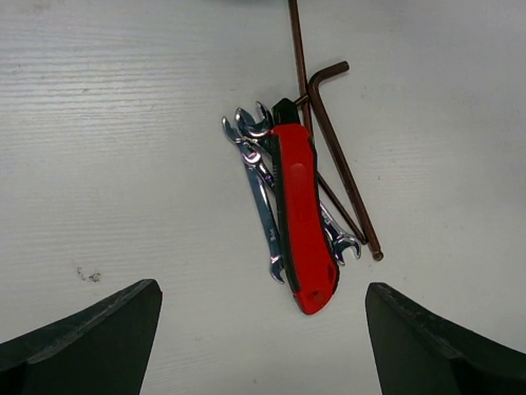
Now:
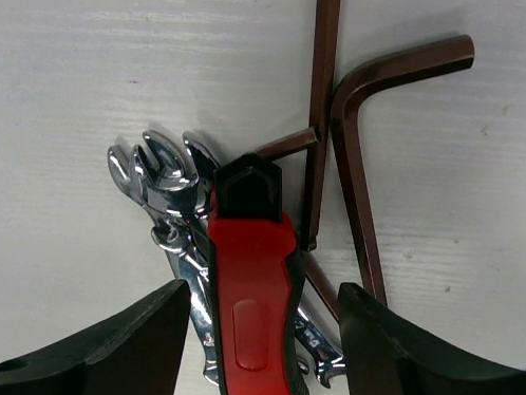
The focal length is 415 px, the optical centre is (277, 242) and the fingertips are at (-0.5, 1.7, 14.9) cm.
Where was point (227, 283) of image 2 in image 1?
[286, 154]
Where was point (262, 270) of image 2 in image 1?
[301, 144]
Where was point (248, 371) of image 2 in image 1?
[302, 219]
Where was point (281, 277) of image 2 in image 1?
[309, 148]
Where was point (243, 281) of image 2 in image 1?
[293, 152]
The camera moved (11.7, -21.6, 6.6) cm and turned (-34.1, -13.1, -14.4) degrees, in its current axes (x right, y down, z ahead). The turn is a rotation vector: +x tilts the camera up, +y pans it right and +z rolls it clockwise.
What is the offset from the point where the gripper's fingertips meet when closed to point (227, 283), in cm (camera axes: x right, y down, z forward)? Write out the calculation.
In image 1: (286, 154)
Lens distortion: small
With the camera's turn undone = (286, 154) rotated by (34.1, 13.1, 14.4) degrees = (484, -177)
Disparity in y = -177 - 283 = -460 px
Pixels from centre = -177 - 242 = -419 px
Depth = (focal length × move down - pixels from centre × move ahead) / disparity = (415 × (-21.6) - (-419) × 6.6) / (-460) = (-8964 - (-2765.4)) / (-460) = -6198.6 / (-460) = 13.5 cm
Right of the camera = (x - centre x) × depth / focal length = (227 - 277) × 13.5 / 415 = -1.6 cm
Down from the camera = (y - centre y) × depth / focal length = (283 - 242) × 13.5 / 415 = 1.3 cm
From the fingertips = (right, down, depth) - fingertips = (-1.6, 1.3, 13.5) - (-0.5, 1.7, 14.9) = (-1.1, -0.4, -1.4) cm
Would closing now pinch that exact spot? maybe
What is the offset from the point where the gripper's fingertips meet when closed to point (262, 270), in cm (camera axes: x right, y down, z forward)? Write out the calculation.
In image 1: (301, 144)
Lens distortion: small
With the camera's turn undone = (301, 144) rotated by (34.1, 13.1, 14.4) degrees = (514, -194)
Disparity in y = -194 - 270 = -464 px
Pixels from centre = -194 - 242 = -436 px
Depth = (focal length × move down - pixels from centre × move ahead) / disparity = (415 × (-21.6) - (-436) × 6.6) / (-464) = (-8964 - (-2877.6)) / (-464) = -6086.4 / (-464) = 13.1 cm
Right of the camera = (x - centre x) × depth / focal length = (262 - 277) × 13.1 / 415 = -0.5 cm
Down from the camera = (y - centre y) × depth / focal length = (270 - 242) × 13.1 / 415 = 0.9 cm
From the fingertips = (right, down, depth) - fingertips = (-0.5, 0.9, 13.1) - (-0.5, 1.7, 14.9) = (0.0, -0.8, -1.8) cm
Would closing now pinch that exact spot? no
